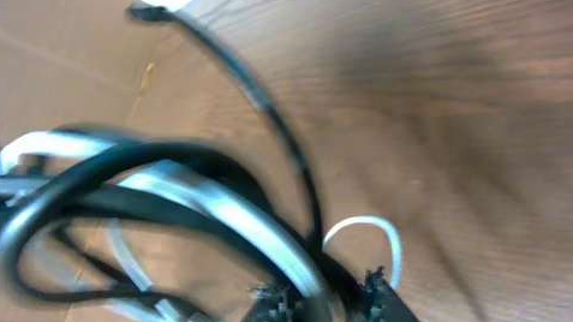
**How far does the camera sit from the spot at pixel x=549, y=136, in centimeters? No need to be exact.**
approx. 22 centimeters

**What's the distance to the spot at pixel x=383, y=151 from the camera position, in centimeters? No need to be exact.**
approx. 32 centimeters

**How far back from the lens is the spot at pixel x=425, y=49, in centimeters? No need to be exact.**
approx. 32 centimeters

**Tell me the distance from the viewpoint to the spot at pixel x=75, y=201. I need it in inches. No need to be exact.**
approx. 4 inches

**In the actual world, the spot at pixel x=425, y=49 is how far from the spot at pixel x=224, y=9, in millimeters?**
approx. 481 millimeters

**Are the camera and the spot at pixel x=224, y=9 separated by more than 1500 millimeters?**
no

